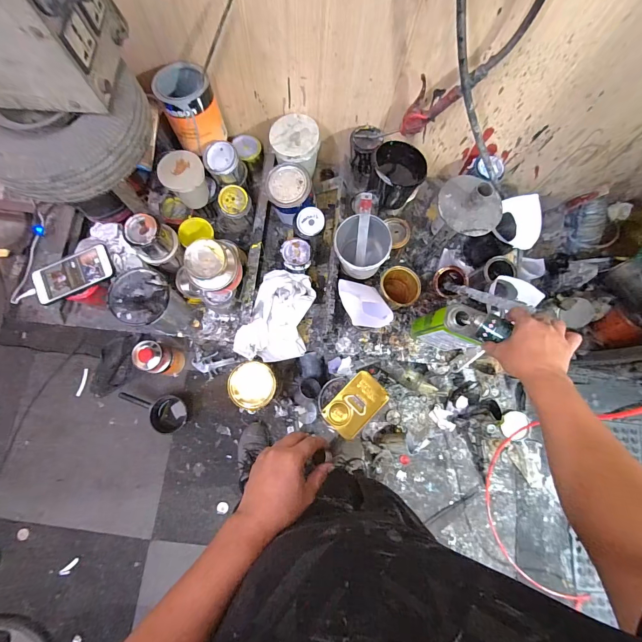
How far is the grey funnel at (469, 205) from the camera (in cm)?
55.8
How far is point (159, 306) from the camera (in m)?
0.67
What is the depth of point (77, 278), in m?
0.69
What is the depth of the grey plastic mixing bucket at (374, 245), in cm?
71.0
